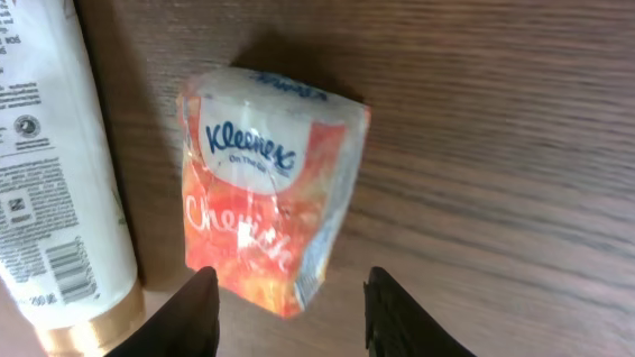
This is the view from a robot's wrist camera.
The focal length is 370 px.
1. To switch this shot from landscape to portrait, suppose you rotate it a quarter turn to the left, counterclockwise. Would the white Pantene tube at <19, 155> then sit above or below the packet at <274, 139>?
below
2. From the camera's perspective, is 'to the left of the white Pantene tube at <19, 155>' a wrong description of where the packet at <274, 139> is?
yes
